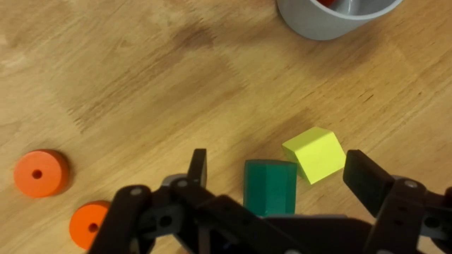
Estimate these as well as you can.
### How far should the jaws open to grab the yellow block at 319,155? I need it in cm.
3.5 centimeters

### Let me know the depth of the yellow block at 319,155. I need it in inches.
7.6 inches

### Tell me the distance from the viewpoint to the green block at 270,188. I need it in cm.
18.4 centimeters

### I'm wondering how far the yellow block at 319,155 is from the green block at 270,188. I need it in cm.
4.5 centimeters

